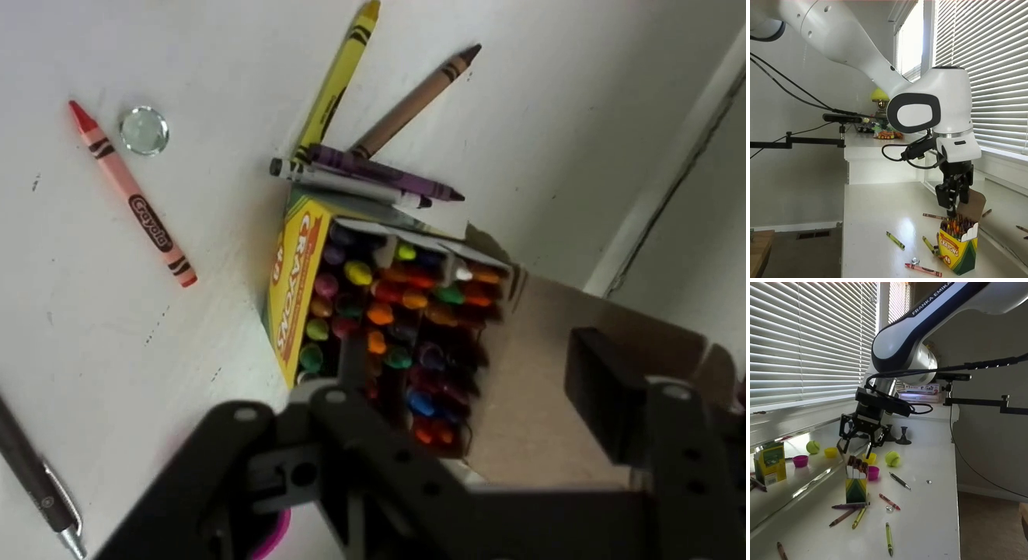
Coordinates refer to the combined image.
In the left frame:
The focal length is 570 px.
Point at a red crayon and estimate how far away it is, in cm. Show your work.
Position in the image: (132, 195)
Opposite edges: (69, 100), (191, 285)
Apparent span = √((191 − 69)² + (285 − 100)²) = 222 px
Real span ≈ 9.2 cm
Distance = focal length × real span ÷ apparent span = 570 × 9.2 ÷ 222 = 23.6 cm
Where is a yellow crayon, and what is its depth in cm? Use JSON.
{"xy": [338, 82], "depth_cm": 26.2}
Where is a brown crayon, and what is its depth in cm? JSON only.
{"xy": [416, 102], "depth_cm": 27.8}
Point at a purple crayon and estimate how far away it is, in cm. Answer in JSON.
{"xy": [388, 173], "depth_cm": 27.7}
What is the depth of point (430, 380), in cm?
20.0
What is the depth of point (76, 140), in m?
0.241
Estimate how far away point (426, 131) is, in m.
0.289
